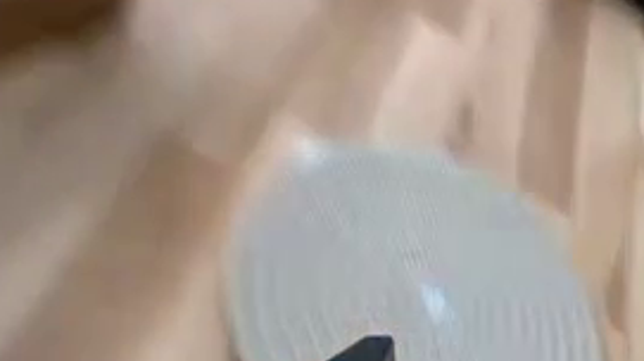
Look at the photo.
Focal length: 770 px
**Question:** what depth is point <623, 324> at
[A] 0.411 m
[B] 0.263 m
**Answer:** [A] 0.411 m

**Question:** what depth is point <293, 70> at
[A] 0.432 m
[B] 0.230 m
**Answer:** [A] 0.432 m

**Question:** what depth is point <41, 203> at
[A] 0.489 m
[B] 0.149 m
[C] 0.221 m
[D] 0.329 m
**Answer:** [D] 0.329 m

**Question:** what depth is point <65, 205> at
[A] 0.076 m
[B] 0.331 m
[C] 0.159 m
[D] 0.037 m
**Answer:** [B] 0.331 m

**Question:** what depth is point <155, 115> at
[A] 0.230 m
[B] 1.016 m
[C] 0.619 m
[D] 0.378 m
**Answer:** [D] 0.378 m

